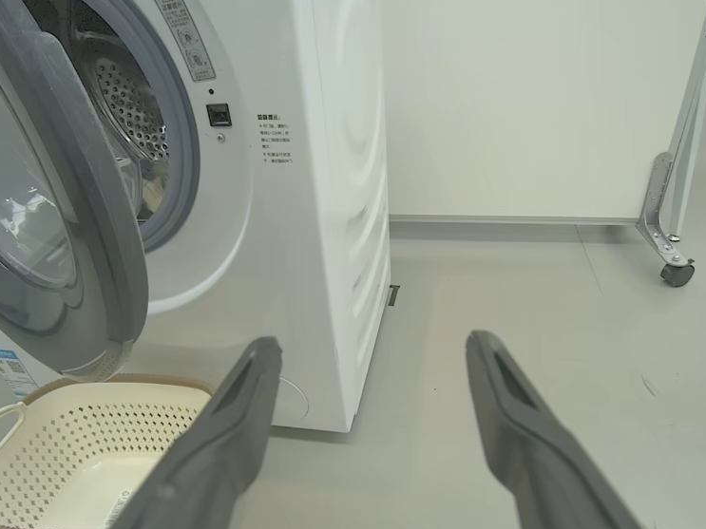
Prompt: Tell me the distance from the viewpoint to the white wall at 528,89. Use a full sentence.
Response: From the lens, the white wall at 528,89 is about 1013 millimeters away.

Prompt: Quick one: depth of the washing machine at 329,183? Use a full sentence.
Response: The washing machine at 329,183 is at a depth of 503 millimeters.

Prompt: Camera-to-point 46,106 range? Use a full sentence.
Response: In camera coordinates, point 46,106 has a depth of 312 millimeters.

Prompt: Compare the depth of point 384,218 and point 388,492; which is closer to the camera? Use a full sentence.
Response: Of point 384,218 and point 388,492, nearest the camera position is point 388,492.

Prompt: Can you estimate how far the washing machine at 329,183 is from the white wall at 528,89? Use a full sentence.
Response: From the white wall at 528,89 to the washing machine at 329,183 it is 709 millimeters.

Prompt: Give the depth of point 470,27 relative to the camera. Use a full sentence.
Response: The photo places point 470,27 at a depth of 975 millimeters.

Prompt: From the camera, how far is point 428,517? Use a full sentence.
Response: The range from the camera to point 428,517 is 581 millimeters.

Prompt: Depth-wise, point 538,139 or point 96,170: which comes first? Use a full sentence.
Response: Looking at point 538,139 and point 96,170, the camera sits closer to point 96,170.

